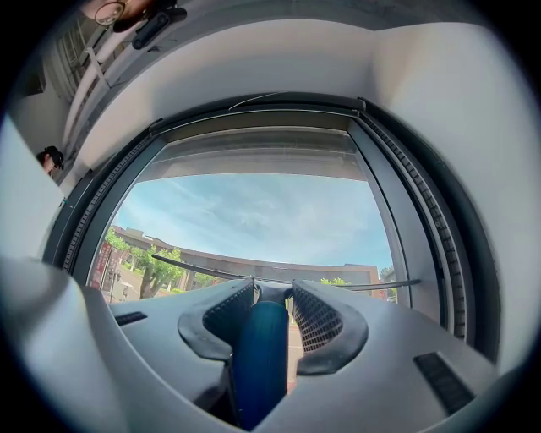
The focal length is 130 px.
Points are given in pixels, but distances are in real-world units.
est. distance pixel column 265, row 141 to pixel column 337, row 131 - 25.0 cm
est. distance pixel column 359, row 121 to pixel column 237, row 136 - 39.6 cm
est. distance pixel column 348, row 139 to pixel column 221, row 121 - 42.7 cm
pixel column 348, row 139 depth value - 34.5 cm
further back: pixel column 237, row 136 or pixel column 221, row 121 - Pixel column 237, row 136
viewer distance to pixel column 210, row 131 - 39.3 cm
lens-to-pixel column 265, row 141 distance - 41.3 cm
